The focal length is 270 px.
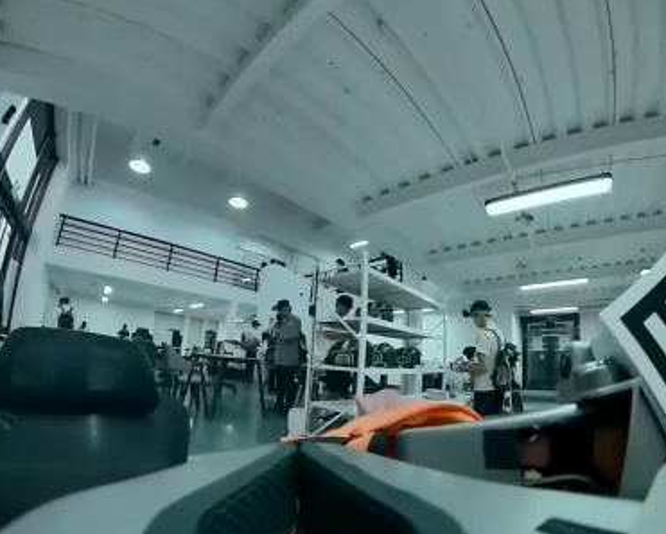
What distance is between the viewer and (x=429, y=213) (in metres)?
3.341

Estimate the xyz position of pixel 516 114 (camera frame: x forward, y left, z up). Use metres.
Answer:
(1.860, -1.417, 1.208)

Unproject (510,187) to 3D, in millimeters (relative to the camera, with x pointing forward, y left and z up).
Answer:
(2710, -1888, 881)

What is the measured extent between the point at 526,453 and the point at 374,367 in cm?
236.1

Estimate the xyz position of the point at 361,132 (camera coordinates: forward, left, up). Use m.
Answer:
(2.221, -0.251, 1.122)

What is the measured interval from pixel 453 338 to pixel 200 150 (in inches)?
175.91

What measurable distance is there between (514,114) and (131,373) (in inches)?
106.63

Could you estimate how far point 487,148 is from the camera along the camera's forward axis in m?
2.254

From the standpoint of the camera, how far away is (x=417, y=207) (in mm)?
3259

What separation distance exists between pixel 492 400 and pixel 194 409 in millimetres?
3145

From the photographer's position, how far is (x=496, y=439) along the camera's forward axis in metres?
0.100

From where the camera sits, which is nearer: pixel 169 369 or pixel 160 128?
pixel 160 128

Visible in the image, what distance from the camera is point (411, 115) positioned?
203.4 centimetres

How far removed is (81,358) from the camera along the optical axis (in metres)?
0.382

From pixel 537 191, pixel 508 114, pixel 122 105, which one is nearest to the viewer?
pixel 122 105

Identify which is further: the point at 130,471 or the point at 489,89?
the point at 489,89

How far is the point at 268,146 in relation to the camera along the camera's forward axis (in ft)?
7.793

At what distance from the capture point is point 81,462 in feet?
0.981

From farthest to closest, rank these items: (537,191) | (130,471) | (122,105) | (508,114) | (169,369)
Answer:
1. (169,369)
2. (537,191)
3. (508,114)
4. (122,105)
5. (130,471)

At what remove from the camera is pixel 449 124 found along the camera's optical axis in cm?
206.8

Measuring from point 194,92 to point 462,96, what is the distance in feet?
6.286

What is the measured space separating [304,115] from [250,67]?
0.658 meters

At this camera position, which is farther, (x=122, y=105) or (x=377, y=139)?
(x=377, y=139)
